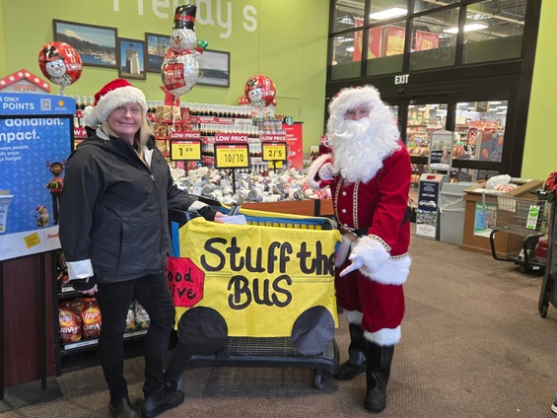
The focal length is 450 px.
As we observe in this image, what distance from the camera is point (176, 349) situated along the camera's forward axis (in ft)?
7.81

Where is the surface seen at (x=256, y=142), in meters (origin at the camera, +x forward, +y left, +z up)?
(4.54, 0.22, 0.68)

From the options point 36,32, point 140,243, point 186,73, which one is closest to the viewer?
point 140,243

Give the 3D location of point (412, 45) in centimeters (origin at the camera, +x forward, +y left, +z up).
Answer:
(826, -249, 303)

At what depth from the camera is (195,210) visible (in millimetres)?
2418

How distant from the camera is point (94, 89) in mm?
7808

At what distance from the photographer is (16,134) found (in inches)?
83.3

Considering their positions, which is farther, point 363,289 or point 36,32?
point 36,32

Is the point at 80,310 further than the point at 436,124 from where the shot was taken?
No

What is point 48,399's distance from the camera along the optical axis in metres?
2.41

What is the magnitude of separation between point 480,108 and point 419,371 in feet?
18.6

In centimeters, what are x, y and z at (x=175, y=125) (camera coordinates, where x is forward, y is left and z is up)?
(454, 104, 85)

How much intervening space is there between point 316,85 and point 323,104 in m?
0.46

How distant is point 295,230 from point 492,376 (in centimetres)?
170

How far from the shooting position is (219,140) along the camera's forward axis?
3.88 m

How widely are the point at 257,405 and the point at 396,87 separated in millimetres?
7314

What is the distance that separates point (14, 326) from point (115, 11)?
272 inches

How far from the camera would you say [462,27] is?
7365mm

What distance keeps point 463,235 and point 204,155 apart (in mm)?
3690

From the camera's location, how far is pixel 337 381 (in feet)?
8.82

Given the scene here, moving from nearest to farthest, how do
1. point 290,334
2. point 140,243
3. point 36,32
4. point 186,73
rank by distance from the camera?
1. point 140,243
2. point 290,334
3. point 186,73
4. point 36,32

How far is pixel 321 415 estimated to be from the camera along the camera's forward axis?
2.33 meters
